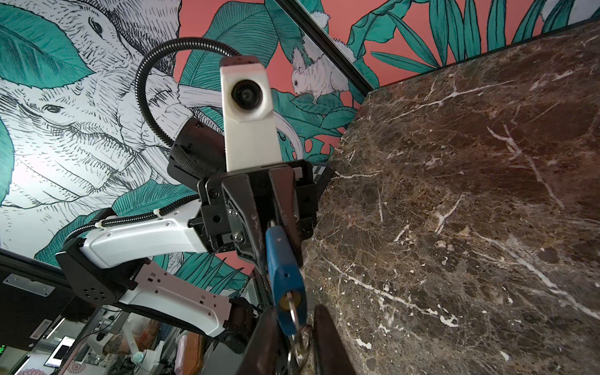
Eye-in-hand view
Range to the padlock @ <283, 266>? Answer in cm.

9.3 centimetres.

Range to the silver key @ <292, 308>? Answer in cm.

8.9 centimetres.

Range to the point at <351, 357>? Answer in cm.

36.1 centimetres.

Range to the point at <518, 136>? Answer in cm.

33.8 centimetres.

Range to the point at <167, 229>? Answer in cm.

29.2 centimetres.

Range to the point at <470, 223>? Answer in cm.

32.8 centimetres.

